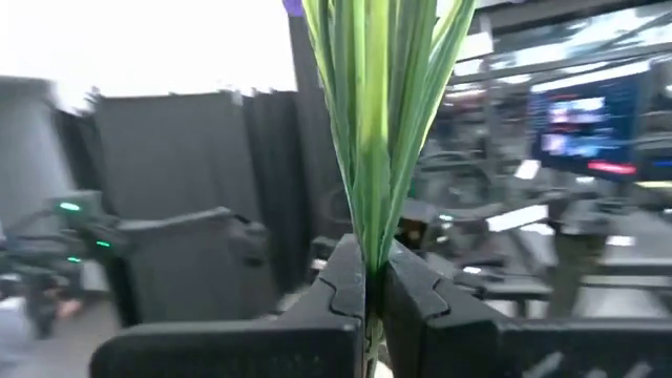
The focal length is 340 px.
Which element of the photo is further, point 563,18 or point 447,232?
point 563,18

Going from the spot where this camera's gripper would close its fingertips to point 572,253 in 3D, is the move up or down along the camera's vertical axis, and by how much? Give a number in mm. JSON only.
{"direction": "down", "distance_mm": 85}

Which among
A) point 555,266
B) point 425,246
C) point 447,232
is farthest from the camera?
point 555,266

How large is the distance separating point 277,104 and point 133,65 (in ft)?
3.38

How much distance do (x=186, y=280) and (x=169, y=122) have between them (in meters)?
1.01

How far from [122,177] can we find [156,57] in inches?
38.83

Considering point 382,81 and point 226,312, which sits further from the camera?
point 226,312

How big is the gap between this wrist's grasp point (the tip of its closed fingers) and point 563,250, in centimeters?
56.4

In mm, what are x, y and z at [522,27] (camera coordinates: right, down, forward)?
(1624, -1459, 3038)

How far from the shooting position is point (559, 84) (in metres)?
1.17

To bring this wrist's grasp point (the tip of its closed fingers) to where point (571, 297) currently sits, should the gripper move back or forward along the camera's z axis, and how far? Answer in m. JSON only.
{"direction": "forward", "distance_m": 0.444}

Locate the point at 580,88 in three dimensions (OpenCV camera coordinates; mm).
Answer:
(750, -318, 1061)

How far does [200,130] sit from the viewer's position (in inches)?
84.72

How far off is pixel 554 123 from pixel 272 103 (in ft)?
6.37

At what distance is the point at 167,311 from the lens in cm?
213.4

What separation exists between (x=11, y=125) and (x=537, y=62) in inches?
170.40

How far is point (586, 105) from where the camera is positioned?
1.03m

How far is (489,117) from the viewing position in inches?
129.94

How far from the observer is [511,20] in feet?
9.85

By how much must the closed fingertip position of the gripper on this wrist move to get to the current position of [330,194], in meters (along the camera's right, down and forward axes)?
(-0.032, -0.009, 0.468)

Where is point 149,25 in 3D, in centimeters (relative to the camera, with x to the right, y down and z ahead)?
(-134.3, -113.7, 233.3)

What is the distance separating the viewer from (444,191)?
3574 millimetres

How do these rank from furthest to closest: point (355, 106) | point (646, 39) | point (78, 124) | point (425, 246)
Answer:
point (646, 39) → point (78, 124) → point (425, 246) → point (355, 106)

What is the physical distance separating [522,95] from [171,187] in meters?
3.08

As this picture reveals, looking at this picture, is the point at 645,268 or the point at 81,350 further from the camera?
the point at 81,350

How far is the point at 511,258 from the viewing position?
1.11 meters

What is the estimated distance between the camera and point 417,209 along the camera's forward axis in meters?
0.38
